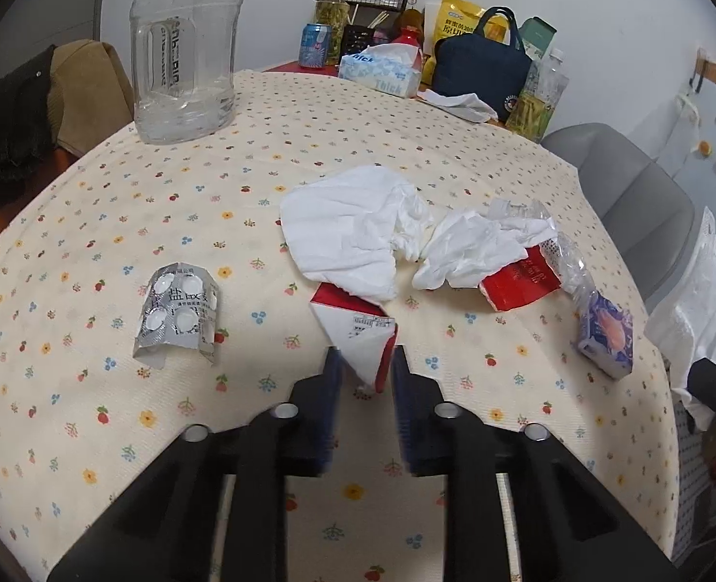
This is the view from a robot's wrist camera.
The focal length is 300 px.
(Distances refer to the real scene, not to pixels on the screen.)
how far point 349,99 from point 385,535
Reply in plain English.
Somewhere around 494 mm.
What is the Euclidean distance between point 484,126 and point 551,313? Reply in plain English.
That's roughly 412 mm.
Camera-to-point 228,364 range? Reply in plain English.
Roughly 122 mm.
